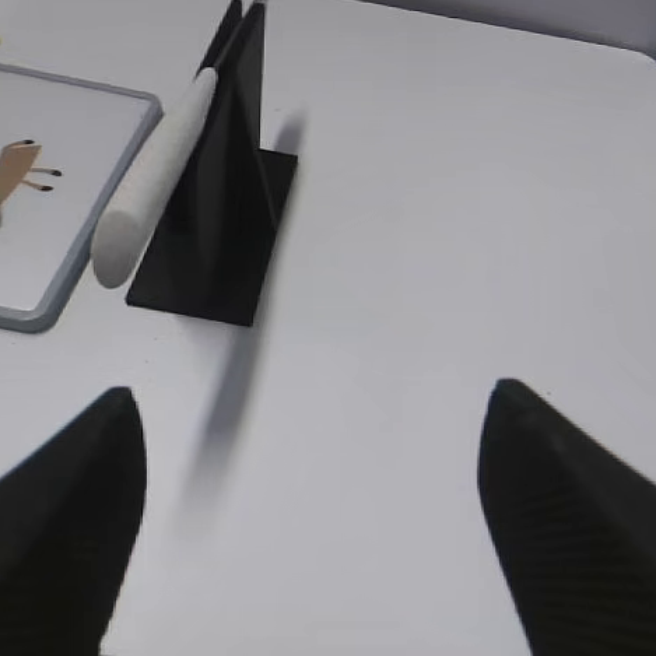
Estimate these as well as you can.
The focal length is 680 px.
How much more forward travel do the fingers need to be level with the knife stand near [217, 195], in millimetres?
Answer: 274 mm.
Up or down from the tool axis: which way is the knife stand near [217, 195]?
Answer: Down.
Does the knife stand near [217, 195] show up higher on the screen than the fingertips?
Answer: Yes.
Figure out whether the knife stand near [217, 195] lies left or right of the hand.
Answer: Left.
